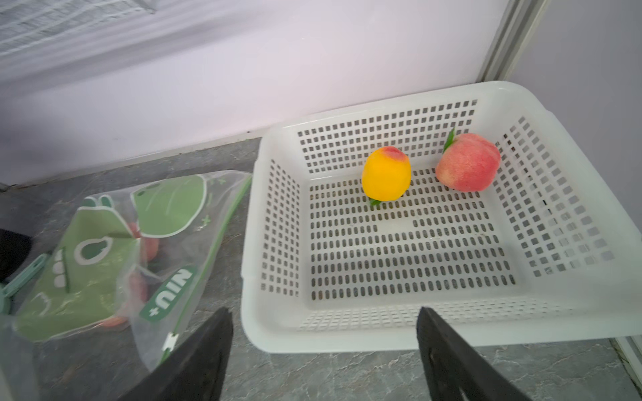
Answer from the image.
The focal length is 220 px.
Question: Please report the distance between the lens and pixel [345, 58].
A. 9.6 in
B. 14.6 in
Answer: B

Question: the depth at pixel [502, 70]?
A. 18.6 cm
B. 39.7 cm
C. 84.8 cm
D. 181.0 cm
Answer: B

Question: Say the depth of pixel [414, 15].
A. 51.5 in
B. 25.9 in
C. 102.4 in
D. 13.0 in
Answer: D

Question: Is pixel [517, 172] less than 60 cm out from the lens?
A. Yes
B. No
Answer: A

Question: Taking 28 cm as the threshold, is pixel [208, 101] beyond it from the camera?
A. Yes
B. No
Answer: A

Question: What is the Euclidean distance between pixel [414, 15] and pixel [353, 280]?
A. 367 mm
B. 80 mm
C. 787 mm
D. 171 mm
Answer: A

